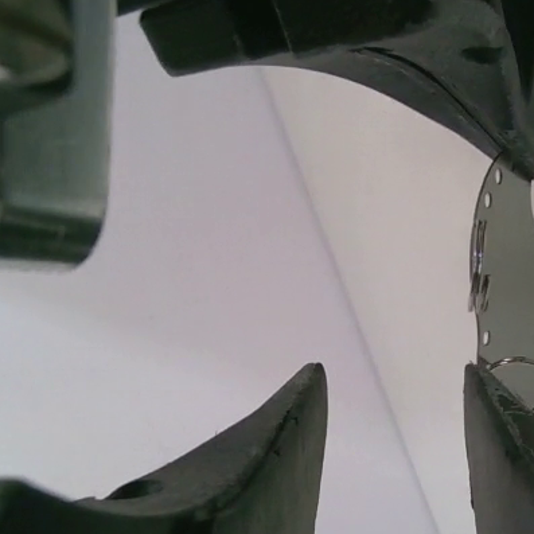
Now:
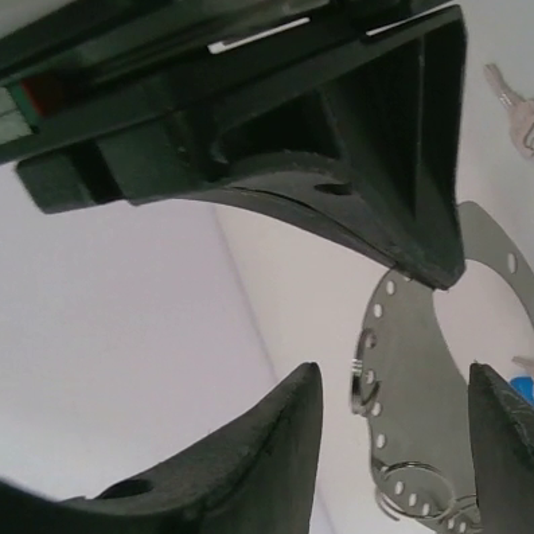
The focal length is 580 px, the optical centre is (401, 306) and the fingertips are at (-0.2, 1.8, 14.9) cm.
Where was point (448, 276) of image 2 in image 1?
out of view
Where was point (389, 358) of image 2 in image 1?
[495, 254]
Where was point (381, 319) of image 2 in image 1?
[490, 210]
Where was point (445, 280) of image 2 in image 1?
out of view
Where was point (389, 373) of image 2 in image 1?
[495, 268]
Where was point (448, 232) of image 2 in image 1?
out of view
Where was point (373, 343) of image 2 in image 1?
[486, 236]
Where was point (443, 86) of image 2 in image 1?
out of view
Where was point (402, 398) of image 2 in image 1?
[504, 297]
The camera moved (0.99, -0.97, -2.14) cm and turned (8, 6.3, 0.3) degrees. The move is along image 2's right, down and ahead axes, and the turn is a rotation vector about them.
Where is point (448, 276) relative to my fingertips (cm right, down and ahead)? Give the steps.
Match in image 1: out of view, so can't triangulate
Depth ≈ 17.7 cm
Right of the camera = (x - centre x) * depth / focal length = (448 - 401) * 17.7 / 580 = 1.4 cm
Down from the camera = (y - centre y) * depth / focal length = (276 - 306) * 17.7 / 580 = -0.9 cm
Offset = (right, down, depth) - fingertips = (1.4, -0.9, 17.7) - (-0.2, 1.8, 14.9) = (1.6, -2.7, 2.8) cm
Between the fingers? no
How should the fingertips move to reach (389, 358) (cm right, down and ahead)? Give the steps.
Match in image 1: (495, 254)
Lens distortion: small
Without the rotation = (495, 254) rotated by (-8, -6.3, -0.3) degrees = (430, 335)
Disparity in x = 430 - 389 = 41 px
Pixels from centre = 430 - 401 = 29 px
Depth = (focal length * move right - pixels from centre * move ahead) / disparity = (580 * 0.99 - 29 * (-2.14)) / 41 = (574.2 - (-62.06)) / 41 = 636.26 / 41 = 15.5 cm
Right of the camera = (x - centre x) * depth / focal length = (389 - 401) * 15.5 / 580 = -0.3 cm
Down from the camera = (y - centre y) * depth / focal length = (358 - 306) * 15.5 / 580 = 1.4 cm
Offset = (right, down, depth) - fingertips = (-0.3, 1.4, 15.5) - (-0.2, 1.8, 14.9) = (-0.1, -0.4, 0.6) cm
Between the fingers? maybe
